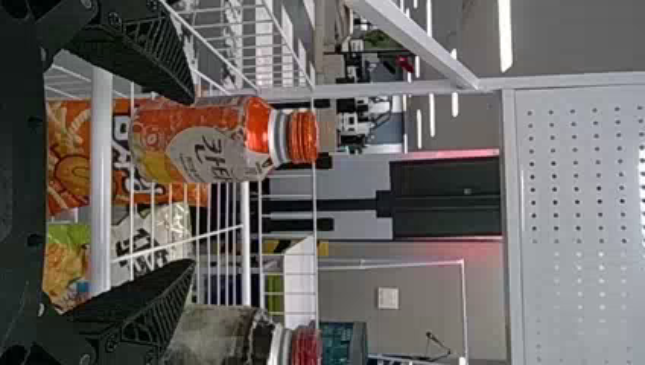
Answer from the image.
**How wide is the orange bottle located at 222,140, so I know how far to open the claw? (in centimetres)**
5.7 centimeters.

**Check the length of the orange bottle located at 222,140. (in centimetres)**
13.1 centimeters.

